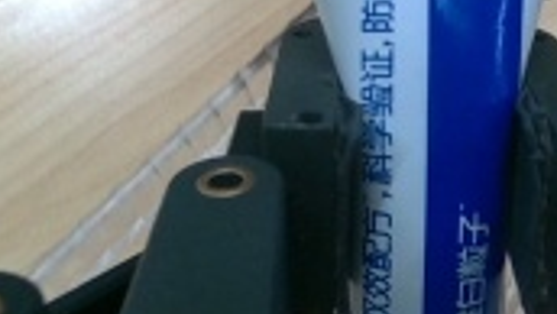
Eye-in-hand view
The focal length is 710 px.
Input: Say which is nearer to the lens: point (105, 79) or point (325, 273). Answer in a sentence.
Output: Between point (105, 79) and point (325, 273), the lens is nearest to point (325, 273).
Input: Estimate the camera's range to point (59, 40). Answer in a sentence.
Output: Along the camera's viewing axis, point (59, 40) is 26.9 centimeters out.
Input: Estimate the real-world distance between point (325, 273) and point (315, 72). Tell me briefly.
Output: Straight-line distance, point (325, 273) to point (315, 72): 2.6 centimeters.
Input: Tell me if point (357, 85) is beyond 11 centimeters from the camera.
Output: nope
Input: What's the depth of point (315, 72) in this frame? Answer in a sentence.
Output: The estimated depth of point (315, 72) from the camera is 9.2 centimeters.
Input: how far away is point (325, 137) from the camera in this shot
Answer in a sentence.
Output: The distance between the lens and point (325, 137) is 7.9 centimeters.
